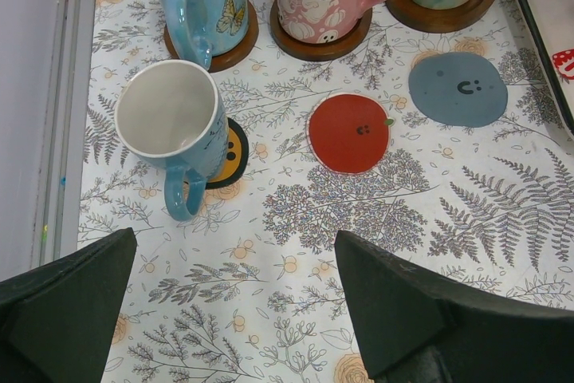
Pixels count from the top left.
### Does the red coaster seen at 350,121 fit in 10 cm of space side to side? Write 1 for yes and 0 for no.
1

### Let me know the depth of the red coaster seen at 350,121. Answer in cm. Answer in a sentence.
The z-distance from the camera to the red coaster seen at 350,121 is 34.1 cm.

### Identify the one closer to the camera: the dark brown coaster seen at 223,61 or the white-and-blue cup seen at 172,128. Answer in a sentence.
Between the dark brown coaster seen at 223,61 and the white-and-blue cup seen at 172,128, the one that comes first in depth is the white-and-blue cup.

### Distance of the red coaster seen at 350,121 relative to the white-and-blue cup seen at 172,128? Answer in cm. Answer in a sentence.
The 3D distance between the white-and-blue cup seen at 172,128 and the red coaster seen at 350,121 comes to 17.5 cm.

